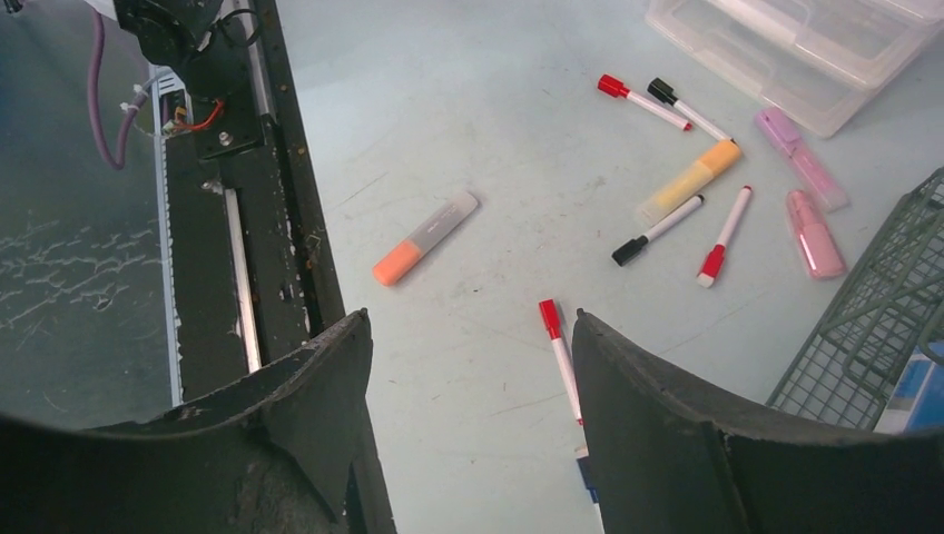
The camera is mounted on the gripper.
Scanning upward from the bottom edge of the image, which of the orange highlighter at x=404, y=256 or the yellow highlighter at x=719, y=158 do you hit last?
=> the yellow highlighter
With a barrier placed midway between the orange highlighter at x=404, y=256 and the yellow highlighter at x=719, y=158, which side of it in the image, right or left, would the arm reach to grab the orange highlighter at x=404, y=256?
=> left
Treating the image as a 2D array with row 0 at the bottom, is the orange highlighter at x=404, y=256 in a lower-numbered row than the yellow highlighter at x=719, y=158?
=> yes
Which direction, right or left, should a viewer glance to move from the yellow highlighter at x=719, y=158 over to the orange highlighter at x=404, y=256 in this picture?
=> left
